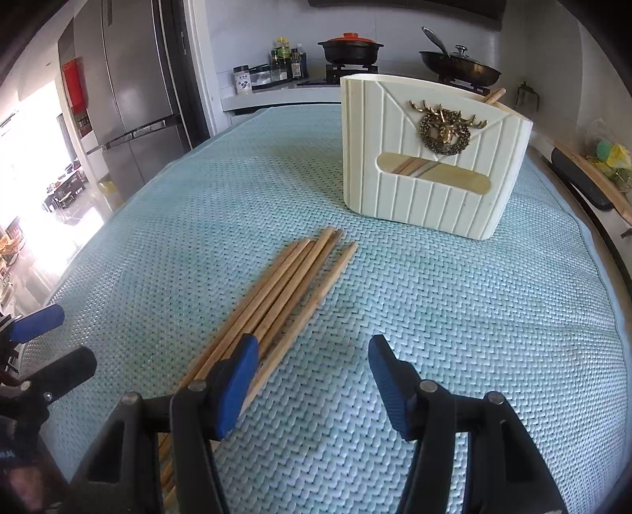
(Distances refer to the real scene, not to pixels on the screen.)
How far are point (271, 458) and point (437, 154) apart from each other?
0.222 metres

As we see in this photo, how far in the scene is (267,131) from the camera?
17.29 inches

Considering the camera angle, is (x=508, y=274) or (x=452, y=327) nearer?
(x=452, y=327)

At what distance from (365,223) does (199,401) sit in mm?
192

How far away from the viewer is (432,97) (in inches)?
4.59

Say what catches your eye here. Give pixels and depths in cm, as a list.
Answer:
- mat (435, 336): 13.8 cm

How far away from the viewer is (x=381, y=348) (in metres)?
0.103

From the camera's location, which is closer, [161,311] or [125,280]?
[161,311]

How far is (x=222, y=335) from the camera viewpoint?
0.491ft

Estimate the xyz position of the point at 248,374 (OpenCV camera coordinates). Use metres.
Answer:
(-0.028, 0.045, 0.099)

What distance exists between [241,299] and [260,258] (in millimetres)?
41

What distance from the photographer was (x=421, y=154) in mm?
153

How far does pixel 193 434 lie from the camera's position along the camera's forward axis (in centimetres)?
5.2

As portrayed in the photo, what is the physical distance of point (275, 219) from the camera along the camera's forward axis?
22.9 centimetres

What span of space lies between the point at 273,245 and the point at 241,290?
5.1 cm

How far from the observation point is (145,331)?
15.5 centimetres

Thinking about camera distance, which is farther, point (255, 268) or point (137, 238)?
point (137, 238)

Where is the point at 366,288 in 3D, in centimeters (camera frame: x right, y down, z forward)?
(3.8, 1.1, 16.6)
